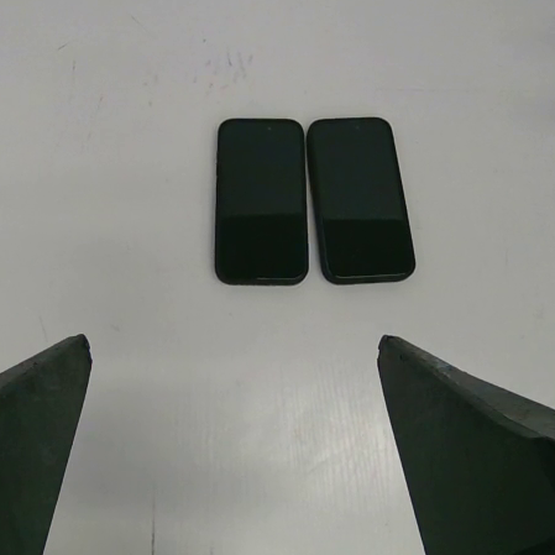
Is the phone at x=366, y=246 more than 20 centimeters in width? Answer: No
